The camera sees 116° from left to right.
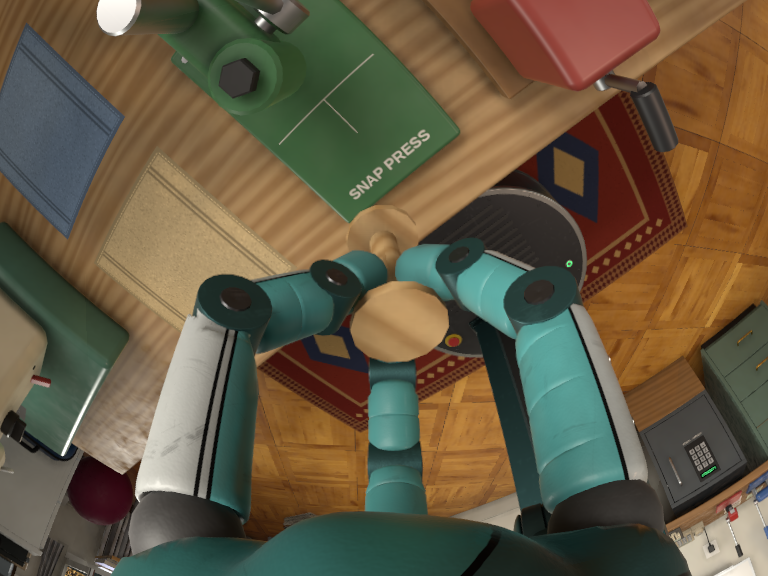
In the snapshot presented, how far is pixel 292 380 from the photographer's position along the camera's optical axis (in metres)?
1.53

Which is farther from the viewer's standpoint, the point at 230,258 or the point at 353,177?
the point at 230,258

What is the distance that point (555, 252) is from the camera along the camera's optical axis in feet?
2.93

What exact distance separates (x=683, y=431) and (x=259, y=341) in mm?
1979

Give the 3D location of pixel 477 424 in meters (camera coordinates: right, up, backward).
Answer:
(0.456, -0.666, -1.735)

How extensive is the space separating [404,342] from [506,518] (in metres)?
2.70

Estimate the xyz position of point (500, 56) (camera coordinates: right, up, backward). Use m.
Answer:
(0.076, 0.151, -0.209)

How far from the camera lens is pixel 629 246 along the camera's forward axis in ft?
3.80

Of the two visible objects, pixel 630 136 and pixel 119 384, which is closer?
pixel 119 384

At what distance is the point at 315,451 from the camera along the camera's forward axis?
6.146ft

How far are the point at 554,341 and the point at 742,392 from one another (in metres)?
1.99

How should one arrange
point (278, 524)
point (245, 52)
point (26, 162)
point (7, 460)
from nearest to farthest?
1. point (245, 52)
2. point (26, 162)
3. point (7, 460)
4. point (278, 524)

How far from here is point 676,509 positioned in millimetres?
1142

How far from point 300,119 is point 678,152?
4.295 feet

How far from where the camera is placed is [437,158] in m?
0.27

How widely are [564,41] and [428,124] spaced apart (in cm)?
11.9

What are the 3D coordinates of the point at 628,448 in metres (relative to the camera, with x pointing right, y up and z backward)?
(0.038, -0.025, -0.047)

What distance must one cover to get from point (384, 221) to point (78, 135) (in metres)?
0.30

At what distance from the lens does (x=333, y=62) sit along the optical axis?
8.50 inches

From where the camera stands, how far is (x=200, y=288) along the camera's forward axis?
7.9 cm

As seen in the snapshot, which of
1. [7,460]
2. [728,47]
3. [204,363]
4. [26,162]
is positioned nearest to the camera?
[204,363]

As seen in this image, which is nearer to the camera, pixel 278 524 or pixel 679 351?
pixel 679 351

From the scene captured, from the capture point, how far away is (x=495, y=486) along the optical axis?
218.4 centimetres
